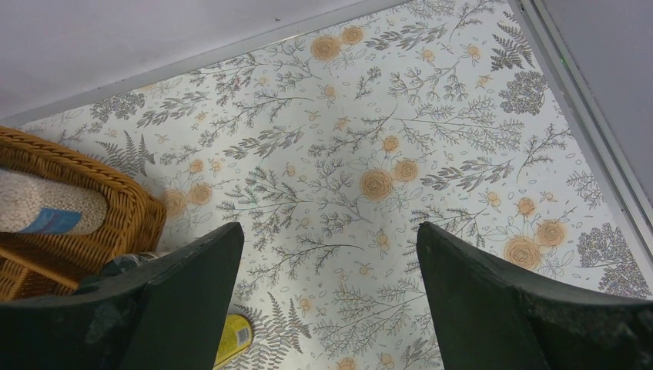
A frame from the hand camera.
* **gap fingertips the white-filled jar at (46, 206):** 34.6 centimeters.
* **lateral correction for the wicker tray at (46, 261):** Left.
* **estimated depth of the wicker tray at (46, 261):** 38.5 centimeters.
